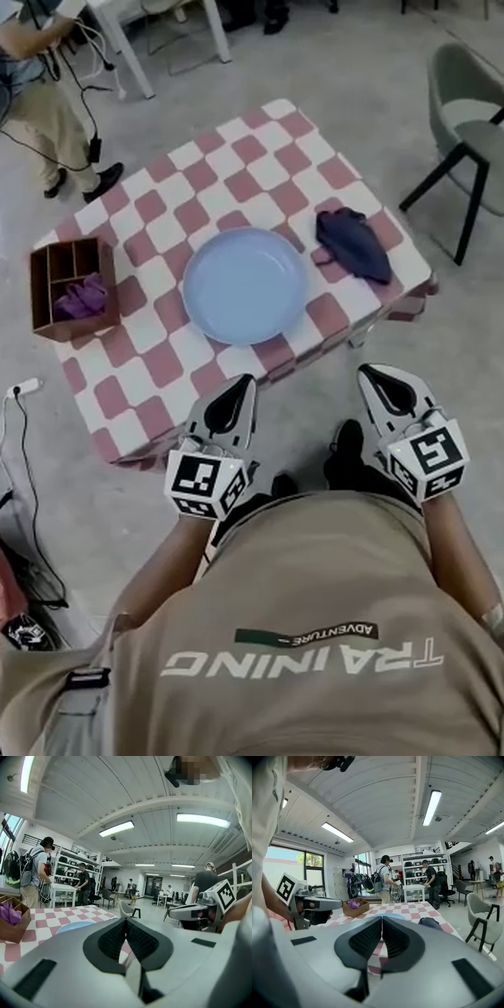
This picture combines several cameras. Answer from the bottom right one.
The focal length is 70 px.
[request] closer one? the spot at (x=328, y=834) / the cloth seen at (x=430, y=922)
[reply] cloth seen at (x=430, y=922)
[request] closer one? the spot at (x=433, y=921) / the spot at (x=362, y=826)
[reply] spot at (x=433, y=921)
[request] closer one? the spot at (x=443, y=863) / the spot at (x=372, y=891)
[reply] spot at (x=372, y=891)
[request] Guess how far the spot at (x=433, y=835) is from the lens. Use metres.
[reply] 2.63
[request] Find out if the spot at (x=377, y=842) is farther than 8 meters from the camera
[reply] no
